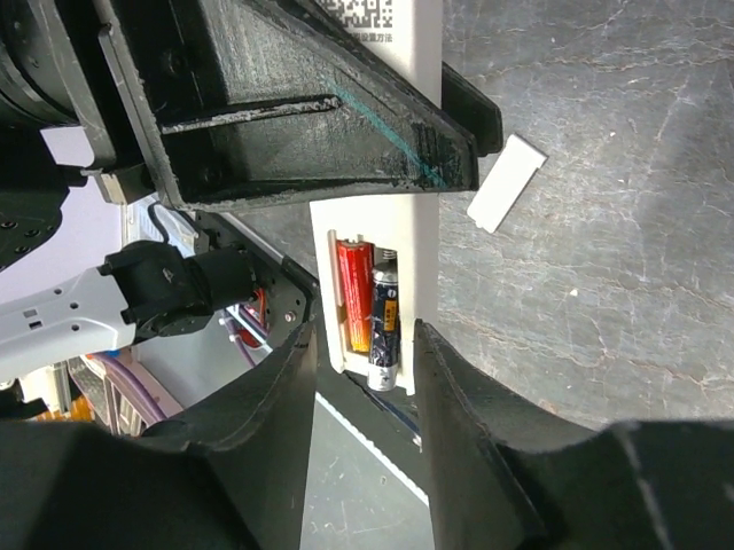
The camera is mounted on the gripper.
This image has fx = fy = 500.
Range to point (x=340, y=262)?

15.7 centimeters

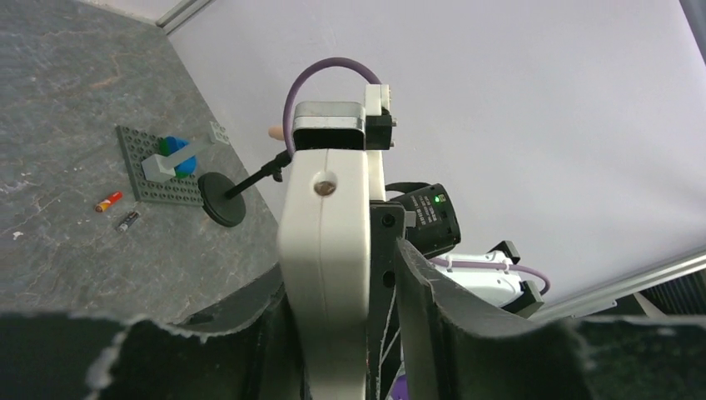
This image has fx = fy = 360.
Range to point (x=608, y=21)?

69.7 centimeters

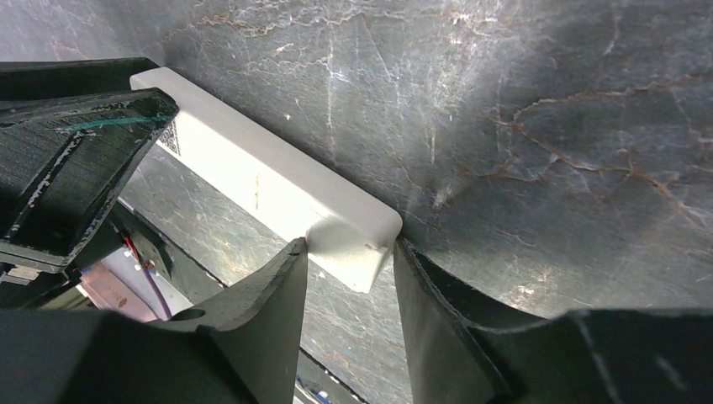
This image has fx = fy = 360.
Range to point (x=125, y=273)?

68.6 centimeters

